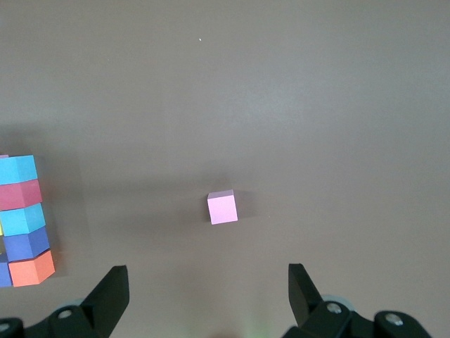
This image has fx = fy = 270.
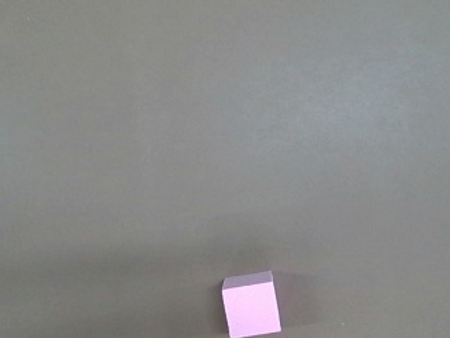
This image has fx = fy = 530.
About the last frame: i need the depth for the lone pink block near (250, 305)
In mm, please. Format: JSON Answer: {"estimate_mm": 596}
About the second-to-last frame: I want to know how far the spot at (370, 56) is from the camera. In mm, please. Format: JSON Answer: {"estimate_mm": 619}
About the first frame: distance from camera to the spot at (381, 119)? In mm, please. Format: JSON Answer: {"estimate_mm": 637}
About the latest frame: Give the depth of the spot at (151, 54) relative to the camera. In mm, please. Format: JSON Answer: {"estimate_mm": 663}
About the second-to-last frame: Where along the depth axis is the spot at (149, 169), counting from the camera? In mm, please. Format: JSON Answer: {"estimate_mm": 665}
